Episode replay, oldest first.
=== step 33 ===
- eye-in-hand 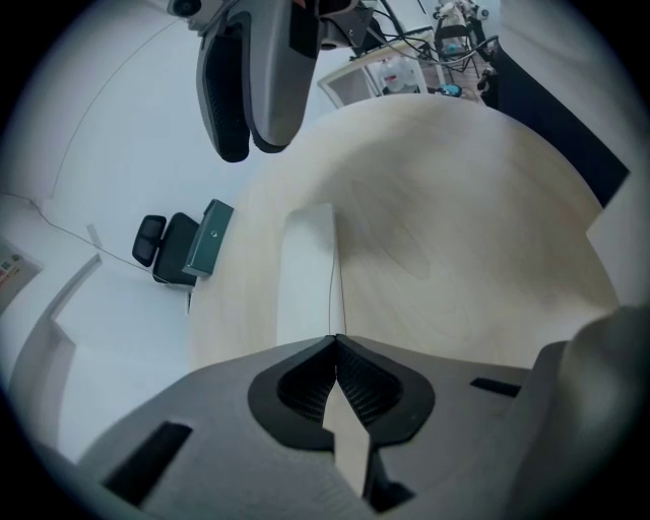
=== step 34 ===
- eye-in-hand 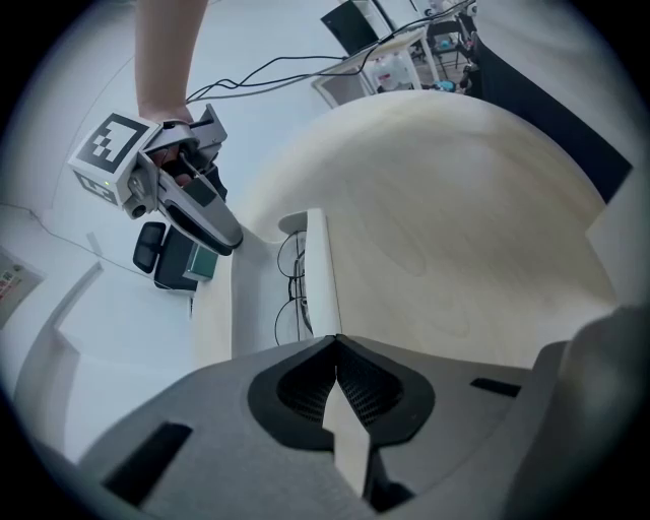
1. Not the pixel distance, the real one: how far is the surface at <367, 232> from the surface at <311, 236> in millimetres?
54
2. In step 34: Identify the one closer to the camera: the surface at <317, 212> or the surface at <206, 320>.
surface at <317, 212>
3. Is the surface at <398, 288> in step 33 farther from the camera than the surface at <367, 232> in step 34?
no
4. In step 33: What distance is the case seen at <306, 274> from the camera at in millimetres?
149
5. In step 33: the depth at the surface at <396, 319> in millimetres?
100
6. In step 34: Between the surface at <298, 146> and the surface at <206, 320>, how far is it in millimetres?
522
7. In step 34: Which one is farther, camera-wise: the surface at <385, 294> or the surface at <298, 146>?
surface at <298, 146>
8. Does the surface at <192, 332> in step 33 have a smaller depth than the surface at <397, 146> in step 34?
no
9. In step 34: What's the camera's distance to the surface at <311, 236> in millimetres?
151
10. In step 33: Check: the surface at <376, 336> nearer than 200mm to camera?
yes
